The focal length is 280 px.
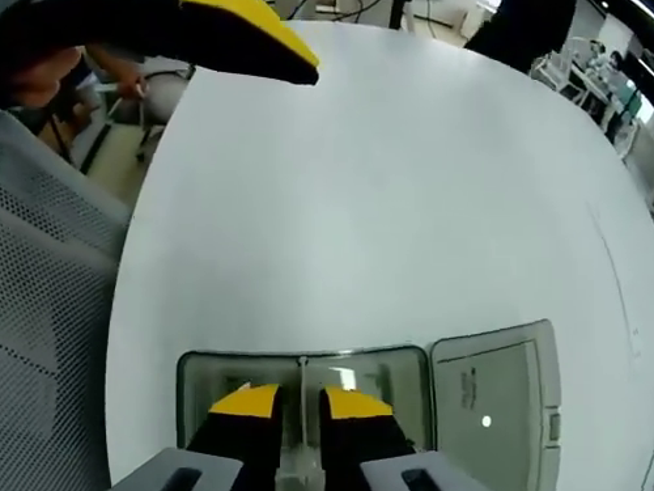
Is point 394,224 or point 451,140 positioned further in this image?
point 451,140

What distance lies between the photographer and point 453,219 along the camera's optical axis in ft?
0.70

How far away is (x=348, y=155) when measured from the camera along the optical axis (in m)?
0.23

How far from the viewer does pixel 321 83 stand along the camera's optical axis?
297 millimetres

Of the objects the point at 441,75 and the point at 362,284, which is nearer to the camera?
the point at 362,284

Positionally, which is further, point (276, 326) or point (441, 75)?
point (441, 75)

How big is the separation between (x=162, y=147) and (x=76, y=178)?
0.10 meters

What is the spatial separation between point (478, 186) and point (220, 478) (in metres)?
0.28

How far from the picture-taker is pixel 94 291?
15.6cm

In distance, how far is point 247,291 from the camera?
16.9 centimetres

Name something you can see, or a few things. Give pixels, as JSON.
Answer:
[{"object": "clear divider", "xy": [301, 371]}]

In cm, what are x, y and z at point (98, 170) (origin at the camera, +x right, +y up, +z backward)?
(-128.2, 46.0, -114.2)

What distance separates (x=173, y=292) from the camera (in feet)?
0.53

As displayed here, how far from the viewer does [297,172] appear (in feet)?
0.72

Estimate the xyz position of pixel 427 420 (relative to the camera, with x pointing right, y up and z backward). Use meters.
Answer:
(0.055, -0.089, -0.117)

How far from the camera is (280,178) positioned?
21.5 cm

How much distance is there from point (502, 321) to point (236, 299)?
19.4 cm

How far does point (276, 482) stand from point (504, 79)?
73.2 centimetres
